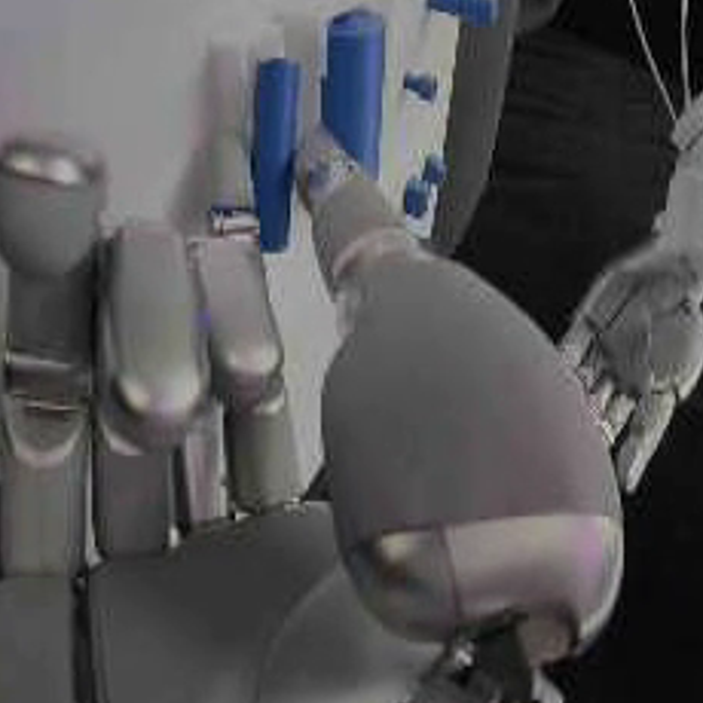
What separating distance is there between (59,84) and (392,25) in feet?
0.563

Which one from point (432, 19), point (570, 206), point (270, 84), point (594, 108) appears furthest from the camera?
point (594, 108)

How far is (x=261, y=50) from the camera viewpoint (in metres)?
0.127

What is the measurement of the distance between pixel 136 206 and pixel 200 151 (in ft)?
0.090

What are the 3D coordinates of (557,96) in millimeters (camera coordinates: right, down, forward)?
(1080, -985, 1792)

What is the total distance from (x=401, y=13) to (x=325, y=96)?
0.313 ft

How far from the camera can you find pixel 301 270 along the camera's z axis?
0.698 feet

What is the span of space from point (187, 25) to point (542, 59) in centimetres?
258.6

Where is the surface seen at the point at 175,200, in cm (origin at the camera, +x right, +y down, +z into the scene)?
(-5.7, -3.9, 12.2)

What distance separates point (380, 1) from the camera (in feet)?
0.580

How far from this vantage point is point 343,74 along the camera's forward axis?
13.5 centimetres

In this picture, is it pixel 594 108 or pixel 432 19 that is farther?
pixel 594 108

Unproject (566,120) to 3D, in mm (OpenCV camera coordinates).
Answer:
(1036, -817, 1671)

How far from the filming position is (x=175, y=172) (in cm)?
11.7

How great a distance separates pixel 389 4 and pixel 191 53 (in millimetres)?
125

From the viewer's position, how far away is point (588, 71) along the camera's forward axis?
205.4cm

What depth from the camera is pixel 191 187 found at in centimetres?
12.6

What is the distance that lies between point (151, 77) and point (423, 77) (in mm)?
174

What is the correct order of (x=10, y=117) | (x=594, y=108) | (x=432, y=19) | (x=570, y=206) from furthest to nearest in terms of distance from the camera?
(x=594, y=108) → (x=570, y=206) → (x=432, y=19) → (x=10, y=117)

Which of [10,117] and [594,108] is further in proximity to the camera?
[594,108]

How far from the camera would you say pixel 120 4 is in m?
0.077

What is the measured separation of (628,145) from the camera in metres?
1.651
